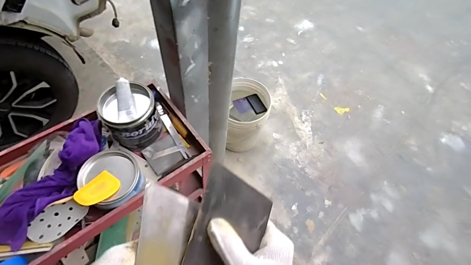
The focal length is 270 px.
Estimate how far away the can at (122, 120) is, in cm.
82.1
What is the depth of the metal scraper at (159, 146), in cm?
84.6
